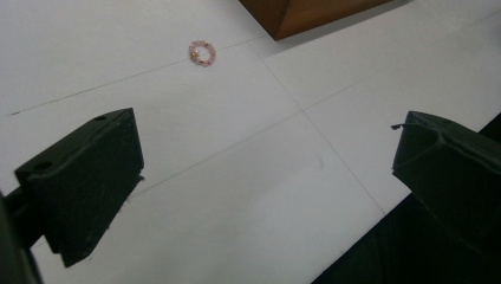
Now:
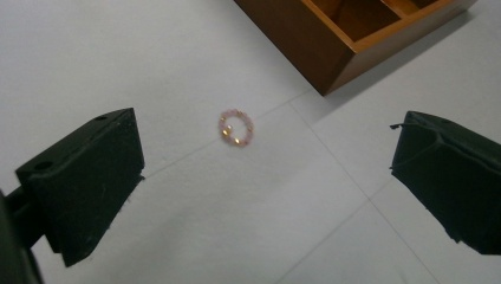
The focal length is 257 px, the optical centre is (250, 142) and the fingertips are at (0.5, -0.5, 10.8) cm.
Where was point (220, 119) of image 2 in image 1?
[190, 45]
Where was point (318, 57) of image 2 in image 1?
[269, 6]
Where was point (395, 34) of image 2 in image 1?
out of view
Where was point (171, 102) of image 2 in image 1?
[153, 31]
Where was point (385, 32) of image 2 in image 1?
out of view
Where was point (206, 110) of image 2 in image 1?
[180, 39]
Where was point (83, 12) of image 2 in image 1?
out of view
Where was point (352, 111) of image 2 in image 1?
[298, 53]
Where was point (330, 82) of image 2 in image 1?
[278, 26]
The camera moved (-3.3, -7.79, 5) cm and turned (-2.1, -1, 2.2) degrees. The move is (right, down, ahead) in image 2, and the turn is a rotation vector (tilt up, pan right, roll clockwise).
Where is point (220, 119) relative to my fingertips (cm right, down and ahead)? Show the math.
Same point in image 1: (190, 45)
Lens distortion: small
With the camera's turn undone = (190, 45) rotated by (2.1, 1, -2.2) degrees = (190, 37)
Shift in y = 37 - 119 = -82 px
Pixels from centre = 37 - 142 = -105 px
Depth = (focal length * move down - pixels from centre * move ahead) / shift = (257 * (-7.79) - (-105) * 5) / (-82) = (-2002.03 - (-525)) / (-82) = -1477.03 / (-82) = 18.0 cm
Right of the camera = (x - centre x) * depth / focal length = (220 - 250) * 18.0 / 257 = -2.1 cm
Down from the camera = (y - centre y) * depth / focal length = (119 - 142) * 18.0 / 257 = -1.6 cm
Offset = (right, down, depth) - fingertips = (-2.1, -1.6, 18.0) - (0.5, -0.5, 10.8) = (-2.6, -1.1, 7.2) cm
Would closing now pinch that exact spot? no
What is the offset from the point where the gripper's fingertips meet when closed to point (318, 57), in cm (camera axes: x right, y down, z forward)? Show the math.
Same point in image 1: (269, 6)
Lens distortion: small
With the camera's turn undone = (269, 6) rotated by (2.1, 1, -2.2) degrees = (268, -7)
Shift in y = -7 - 57 = -64 px
Pixels from centre = -7 - 142 = -149 px
Depth = (focal length * move down - pixels from centre * move ahead) / shift = (257 * (-7.79) - (-149) * 5) / (-64) = (-2002.03 - (-745)) / (-64) = -1257.03 / (-64) = 19.6 cm
Right of the camera = (x - centre x) * depth / focal length = (318 - 250) * 19.6 / 257 = 5.2 cm
Down from the camera = (y - centre y) * depth / focal length = (57 - 142) * 19.6 / 257 = -6.5 cm
Offset = (right, down, depth) - fingertips = (5.2, -6.5, 19.6) - (0.5, -0.5, 10.8) = (4.7, -6.0, 8.8) cm
Would closing now pinch that exact spot? no
